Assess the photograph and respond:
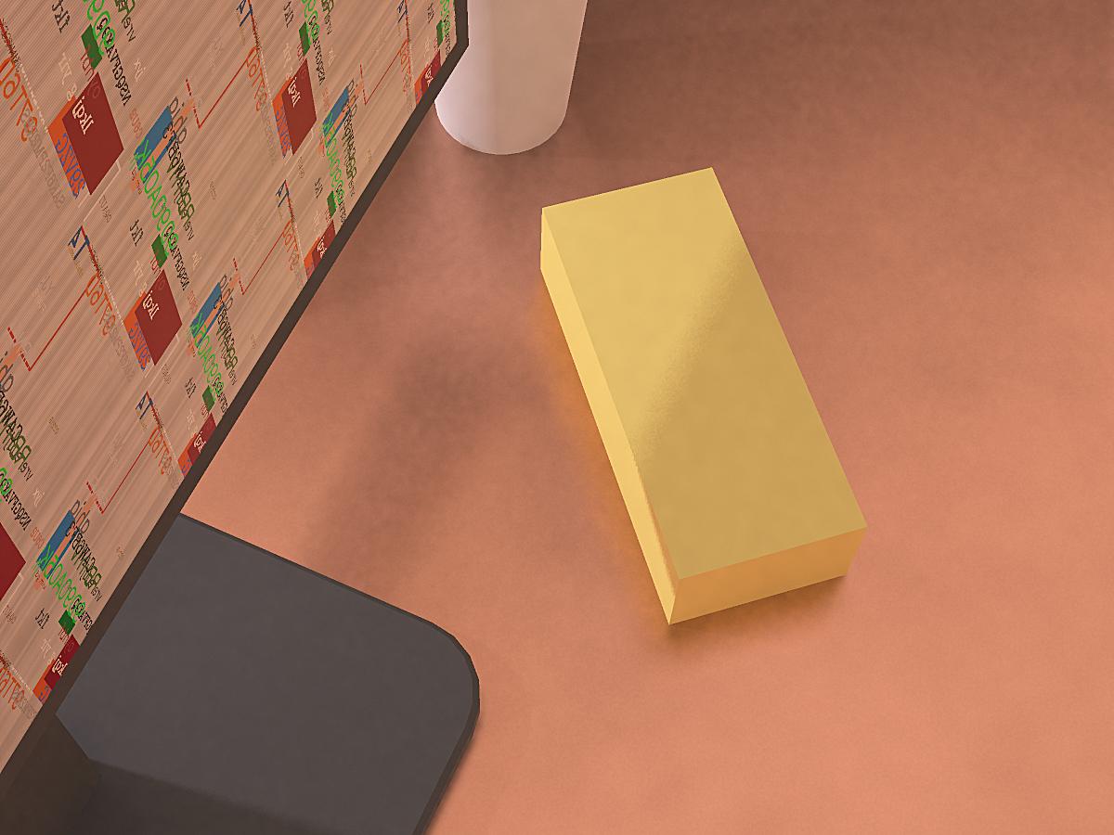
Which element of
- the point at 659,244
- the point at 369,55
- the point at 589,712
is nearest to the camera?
the point at 369,55

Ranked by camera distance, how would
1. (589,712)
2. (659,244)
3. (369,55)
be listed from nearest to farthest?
(369,55) → (589,712) → (659,244)

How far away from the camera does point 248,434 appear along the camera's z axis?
545 mm

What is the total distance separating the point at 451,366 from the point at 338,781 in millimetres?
148

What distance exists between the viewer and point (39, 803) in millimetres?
444

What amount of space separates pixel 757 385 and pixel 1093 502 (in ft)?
0.394

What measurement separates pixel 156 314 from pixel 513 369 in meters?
0.201

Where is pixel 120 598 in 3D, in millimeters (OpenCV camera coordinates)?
(-109, 45, 417)

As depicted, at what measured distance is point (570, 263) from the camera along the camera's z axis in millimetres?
536

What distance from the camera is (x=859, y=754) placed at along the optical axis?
498mm

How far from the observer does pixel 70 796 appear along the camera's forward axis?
1.518 feet

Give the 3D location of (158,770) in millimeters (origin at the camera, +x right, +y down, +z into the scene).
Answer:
(-115, 102, 481)

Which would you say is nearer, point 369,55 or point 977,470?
point 369,55

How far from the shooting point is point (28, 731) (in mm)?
395

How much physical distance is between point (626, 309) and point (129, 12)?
243 millimetres

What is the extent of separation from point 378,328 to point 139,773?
0.552 feet

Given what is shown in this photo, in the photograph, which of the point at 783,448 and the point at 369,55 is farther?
the point at 783,448

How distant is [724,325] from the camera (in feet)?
1.728

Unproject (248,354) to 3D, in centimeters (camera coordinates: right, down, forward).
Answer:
(-8.0, -1.6, 43.4)

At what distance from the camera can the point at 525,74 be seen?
1.831ft

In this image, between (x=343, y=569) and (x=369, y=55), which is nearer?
(x=369, y=55)

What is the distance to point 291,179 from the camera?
16.38 inches

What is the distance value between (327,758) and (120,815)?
60 millimetres
